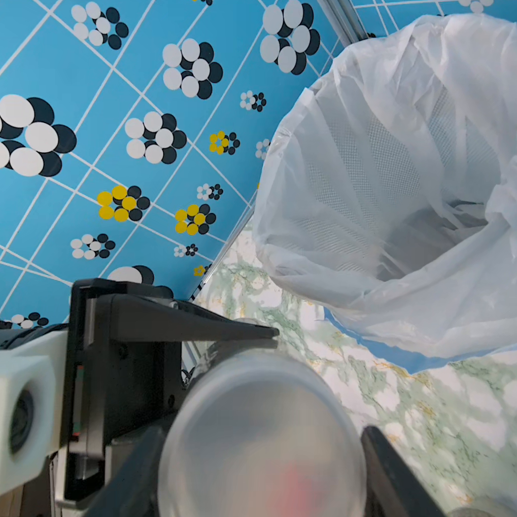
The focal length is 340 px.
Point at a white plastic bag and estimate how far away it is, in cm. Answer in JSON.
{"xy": [404, 167], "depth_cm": 41.4}
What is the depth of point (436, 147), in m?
0.380
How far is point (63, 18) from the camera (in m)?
0.512
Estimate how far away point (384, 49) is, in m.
0.305
